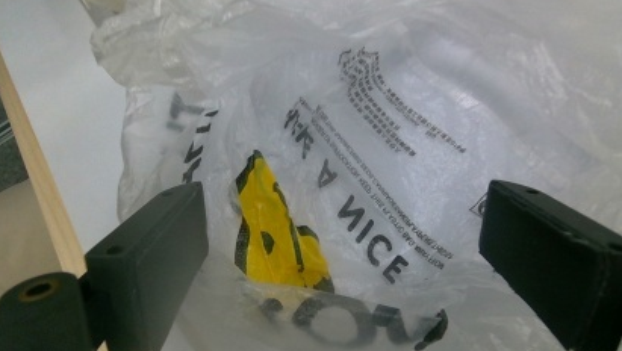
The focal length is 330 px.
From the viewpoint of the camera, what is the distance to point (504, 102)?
192 mm

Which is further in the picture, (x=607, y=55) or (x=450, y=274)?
(x=607, y=55)

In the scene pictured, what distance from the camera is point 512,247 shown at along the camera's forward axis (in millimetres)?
82

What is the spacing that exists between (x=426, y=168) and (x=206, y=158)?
0.374ft

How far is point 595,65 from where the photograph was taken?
0.639 ft

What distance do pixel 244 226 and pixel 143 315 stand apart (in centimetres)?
8.8

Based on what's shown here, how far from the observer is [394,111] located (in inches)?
7.59

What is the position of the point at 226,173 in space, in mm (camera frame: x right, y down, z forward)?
(-41, -1, 160)

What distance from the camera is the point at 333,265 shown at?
162 millimetres

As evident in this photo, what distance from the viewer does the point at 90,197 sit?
0.214 meters

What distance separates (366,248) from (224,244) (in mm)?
69

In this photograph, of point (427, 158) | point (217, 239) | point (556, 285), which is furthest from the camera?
point (427, 158)

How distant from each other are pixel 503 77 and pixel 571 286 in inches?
6.75

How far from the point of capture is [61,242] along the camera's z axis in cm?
20.3

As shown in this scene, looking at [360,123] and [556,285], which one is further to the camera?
[360,123]

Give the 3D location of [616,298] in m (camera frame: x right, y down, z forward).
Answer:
(0.056, 0.023, 0.060)

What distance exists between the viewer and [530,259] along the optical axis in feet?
0.250

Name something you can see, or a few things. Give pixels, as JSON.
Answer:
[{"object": "printed film", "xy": [388, 170]}]
